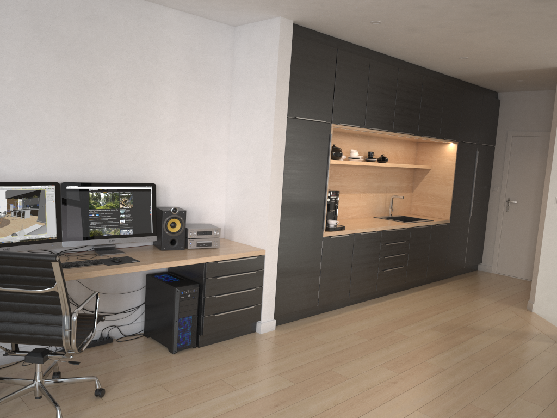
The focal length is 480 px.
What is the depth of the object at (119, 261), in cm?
344.6
